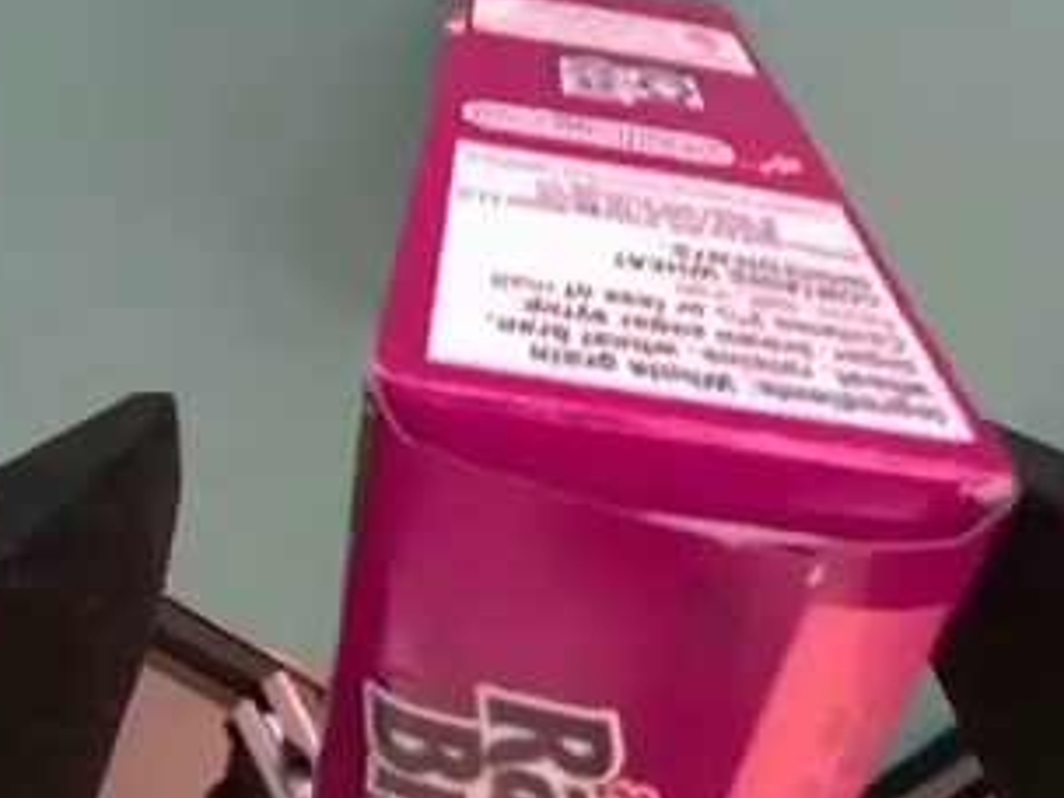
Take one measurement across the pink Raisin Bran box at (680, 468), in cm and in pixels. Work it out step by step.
Real span ≈ 4.2 cm
Edge pixels: (360, 424), (1008, 513)
Span in pixels = √((1008 − 360)² + (513 − 424)²) = 654 px
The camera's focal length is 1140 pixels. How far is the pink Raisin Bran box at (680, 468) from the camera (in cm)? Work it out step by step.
Depth = focal length × real span / span in pixels = 1140 × 4.2 / 654 = 7.3 cm
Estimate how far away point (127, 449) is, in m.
0.091
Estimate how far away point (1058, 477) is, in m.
0.085
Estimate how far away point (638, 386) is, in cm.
7.5
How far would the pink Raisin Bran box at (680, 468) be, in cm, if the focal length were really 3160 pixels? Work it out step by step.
Depth = focal length × real span / span in pixels = 3160 × 4.2 / 654 = 20.3 cm
